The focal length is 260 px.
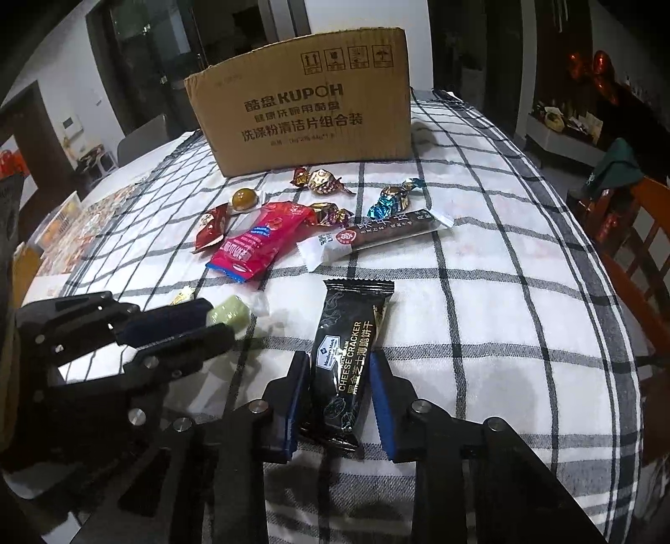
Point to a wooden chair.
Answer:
[636, 234]

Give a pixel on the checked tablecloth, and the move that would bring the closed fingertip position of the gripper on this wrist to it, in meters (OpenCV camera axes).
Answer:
[502,293], offset (0.105, -0.033, 0.014)

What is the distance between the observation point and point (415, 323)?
0.467 ft

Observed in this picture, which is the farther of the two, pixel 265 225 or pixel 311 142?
pixel 311 142

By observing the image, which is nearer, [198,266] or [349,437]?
[349,437]

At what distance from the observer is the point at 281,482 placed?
98 mm

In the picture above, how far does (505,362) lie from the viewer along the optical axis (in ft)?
0.387

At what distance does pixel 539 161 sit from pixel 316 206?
7.902ft

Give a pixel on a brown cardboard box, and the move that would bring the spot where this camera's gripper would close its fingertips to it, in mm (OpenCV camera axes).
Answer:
(305, 104), offset (-34, -219, 78)

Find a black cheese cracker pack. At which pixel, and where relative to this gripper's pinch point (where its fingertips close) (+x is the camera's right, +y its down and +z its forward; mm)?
(351, 334), offset (6, -13, 1)

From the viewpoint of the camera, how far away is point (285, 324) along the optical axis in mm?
155

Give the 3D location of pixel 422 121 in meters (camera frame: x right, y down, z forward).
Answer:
(0.133, -0.265, 0.333)

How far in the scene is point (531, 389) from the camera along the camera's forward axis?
0.105 meters

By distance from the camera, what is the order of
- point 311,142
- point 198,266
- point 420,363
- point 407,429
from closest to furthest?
point 407,429 < point 420,363 < point 198,266 < point 311,142

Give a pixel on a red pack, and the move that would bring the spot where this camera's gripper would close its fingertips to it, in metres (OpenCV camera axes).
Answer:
(259, 238), offset (-0.057, -0.071, 0.044)

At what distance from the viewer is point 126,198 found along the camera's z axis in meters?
0.385

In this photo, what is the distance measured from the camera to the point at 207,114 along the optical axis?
21.3cm

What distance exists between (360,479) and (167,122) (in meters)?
1.072

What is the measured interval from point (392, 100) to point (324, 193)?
0.382 ft

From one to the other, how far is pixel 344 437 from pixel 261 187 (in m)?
0.255

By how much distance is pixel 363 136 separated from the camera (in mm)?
234

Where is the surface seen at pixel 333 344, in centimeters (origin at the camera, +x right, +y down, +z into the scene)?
(-0.3, 2.8, 13.0)
